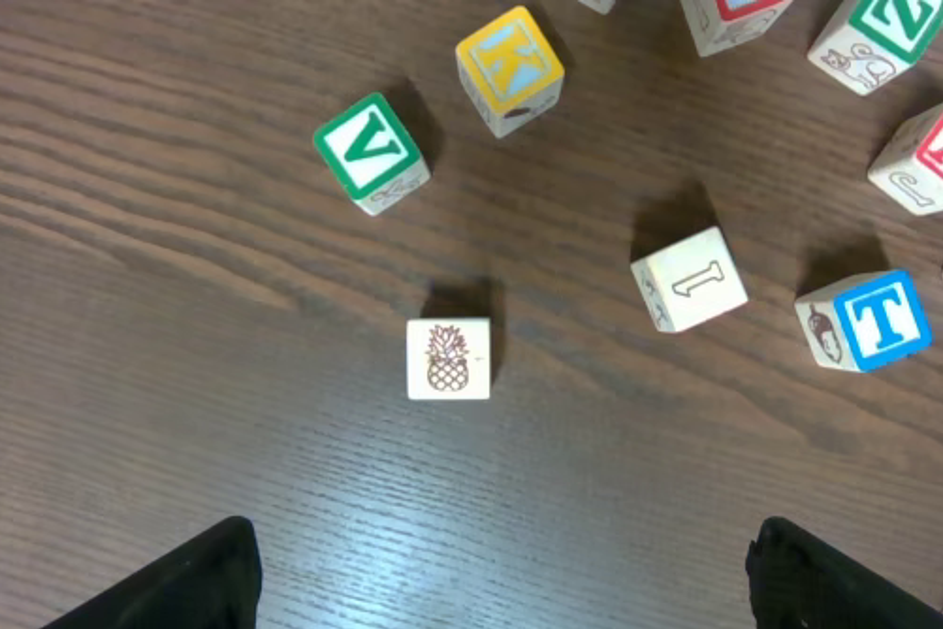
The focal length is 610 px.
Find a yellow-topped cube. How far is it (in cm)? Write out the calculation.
Location: (509, 66)
Edge pixels: (471, 96), (549, 47)
Size in pixels = √((549 - 471)² + (96 - 47)²) = 92 px
Real size ≈ 3.3 cm
Depth = focal length × real size / size in pixels = 610 × 3.3 / 92 = 21.9 cm
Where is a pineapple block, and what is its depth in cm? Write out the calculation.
Location: (447, 339)
Edge pixels: (407, 358), (490, 358)
Size in pixels = 490 - 407 = 83 px
Real size ≈ 3.0 cm
Depth = focal length × real size / size in pixels = 610 × 3.0 / 83 = 22.0 cm
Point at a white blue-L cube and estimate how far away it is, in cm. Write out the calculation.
Location: (864, 322)
Edge pixels: (848, 280), (881, 366)
Size in pixels = √((881 - 848)² + (366 - 280)²) = 92 px
Real size ≈ 3.4 cm
Depth = focal length × real size / size in pixels = 610 × 3.4 / 92 = 22.5 cm
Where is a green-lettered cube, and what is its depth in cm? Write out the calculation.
Location: (371, 153)
Edge pixels: (344, 114), (400, 196)
Size in pixels = √((400 - 344)² + (196 - 114)²) = 99 px
Real size ≈ 3.6 cm
Depth = focal length × real size / size in pixels = 610 × 3.6 / 99 = 22.2 cm
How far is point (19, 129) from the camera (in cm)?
25.3
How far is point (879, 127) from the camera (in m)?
0.252
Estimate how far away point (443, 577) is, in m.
0.258
